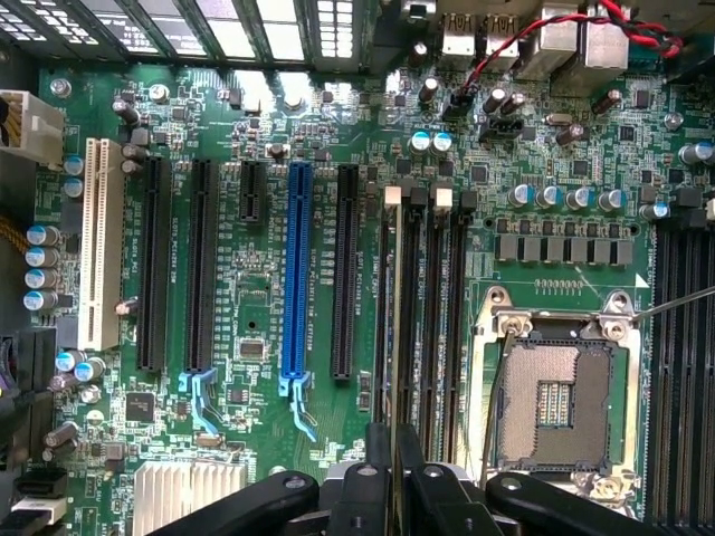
the open CPU socket located at x=554, y=391 depth from viewpoint	19.4 cm
the white latch located at x=393, y=198 distance to camera	17.5 cm
estimated depth of the spot at x=124, y=266	18.9 cm
measured depth of the ram located at x=393, y=325	19.1 cm
depth to the spot at x=627, y=319	19.4 cm
